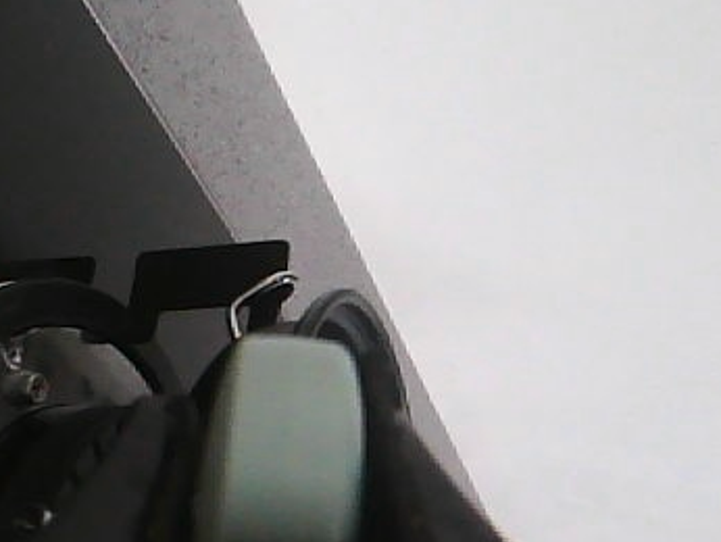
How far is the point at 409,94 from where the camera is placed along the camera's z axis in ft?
1.538

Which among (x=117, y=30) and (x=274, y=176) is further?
(x=274, y=176)

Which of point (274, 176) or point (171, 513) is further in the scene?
point (274, 176)

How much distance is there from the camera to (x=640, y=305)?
1.923ft

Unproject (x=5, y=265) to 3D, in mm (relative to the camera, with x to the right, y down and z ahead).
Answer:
(-95, -1, 268)

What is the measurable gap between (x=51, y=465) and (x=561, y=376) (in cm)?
48.4

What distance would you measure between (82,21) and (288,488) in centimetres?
24.5

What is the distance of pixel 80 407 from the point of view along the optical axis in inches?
10.05

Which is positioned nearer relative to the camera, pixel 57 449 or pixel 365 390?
pixel 365 390

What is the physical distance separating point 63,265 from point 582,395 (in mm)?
459

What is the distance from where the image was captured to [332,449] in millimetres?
100

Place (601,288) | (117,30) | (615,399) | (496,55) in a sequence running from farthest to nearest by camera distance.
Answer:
(615,399) → (601,288) → (496,55) → (117,30)

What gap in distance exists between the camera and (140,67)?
350 mm

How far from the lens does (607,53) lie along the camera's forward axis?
1.413 feet

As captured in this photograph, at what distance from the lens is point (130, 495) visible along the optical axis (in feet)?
0.296

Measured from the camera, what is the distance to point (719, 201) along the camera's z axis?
50.2cm

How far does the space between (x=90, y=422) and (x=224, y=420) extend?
0.149 m

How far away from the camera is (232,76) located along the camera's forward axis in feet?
1.390

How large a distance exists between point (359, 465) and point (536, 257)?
0.470 metres

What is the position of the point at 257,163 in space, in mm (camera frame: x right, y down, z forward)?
(-45, -47, 442)

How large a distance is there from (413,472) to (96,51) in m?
0.251

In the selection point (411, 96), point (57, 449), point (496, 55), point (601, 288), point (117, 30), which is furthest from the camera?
point (601, 288)

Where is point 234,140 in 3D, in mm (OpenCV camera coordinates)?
(-53, -54, 422)
